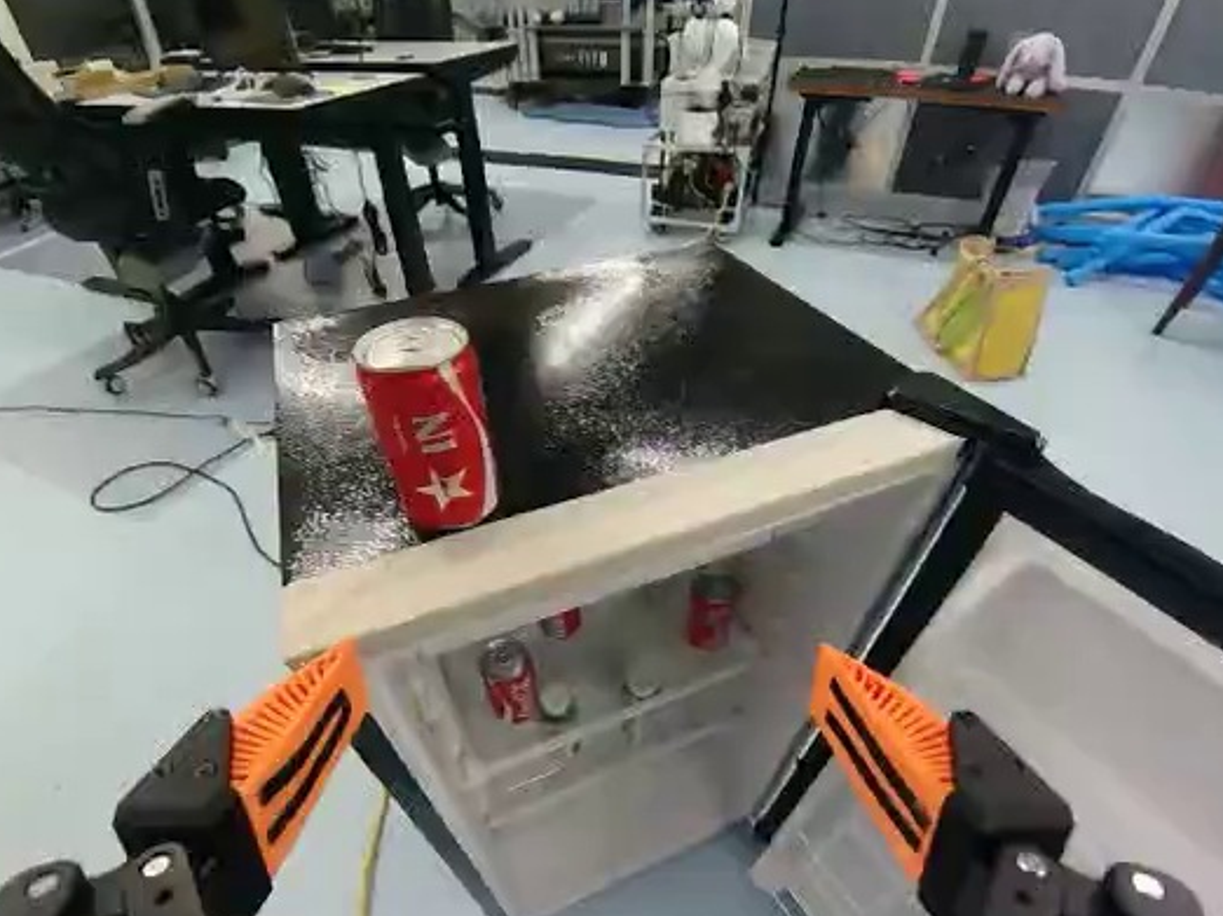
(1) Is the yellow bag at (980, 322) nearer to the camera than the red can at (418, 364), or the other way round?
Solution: Pretty sure it's the red can.
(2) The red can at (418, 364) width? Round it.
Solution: Around 6 centimetres, I'd say.
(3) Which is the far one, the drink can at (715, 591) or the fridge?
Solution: I'd go with the drink can.
